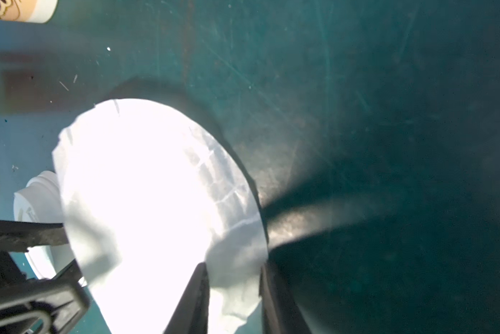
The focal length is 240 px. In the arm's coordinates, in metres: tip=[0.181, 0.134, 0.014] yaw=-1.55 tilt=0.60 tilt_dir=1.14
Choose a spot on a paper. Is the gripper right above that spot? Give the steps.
Paper: at (161, 209)
Going straight down, the gripper lands at: (231, 279)
Error right in the image ≈ -0.034 m
Error up in the image ≈ 0.021 m
Image right, in the arm's axes = (cos(yaw), sin(yaw)) = (cos(-1.55), sin(-1.55)) = (0.021, -1.000)
Image up, in the arm's axes = (-sin(yaw), cos(yaw)) = (1.000, 0.021)
Move = error right · image right + error up · image up = -0.034 · (0.021, -1.000) + 0.021 · (1.000, 0.021) = (0.020, 0.034) m
Target = tip + move = (0.181, 0.134) + (0.020, 0.034) = (0.201, 0.168) m
Length of the move = √(0.020² + 0.034²) = 0.039 m
Lined up (within 0.02 m)? 0.039 ≥ 0.02, so no
